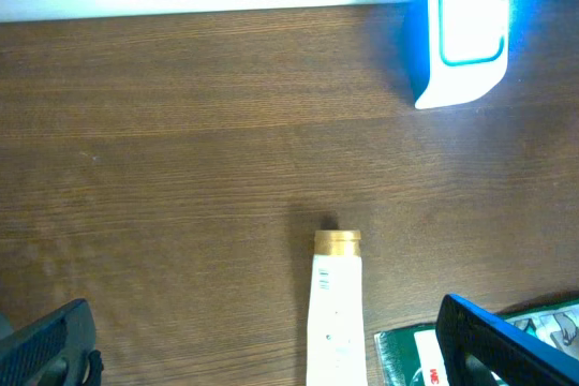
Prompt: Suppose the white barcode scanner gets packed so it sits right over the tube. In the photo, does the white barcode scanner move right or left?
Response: left

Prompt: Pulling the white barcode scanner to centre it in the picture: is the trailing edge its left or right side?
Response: right

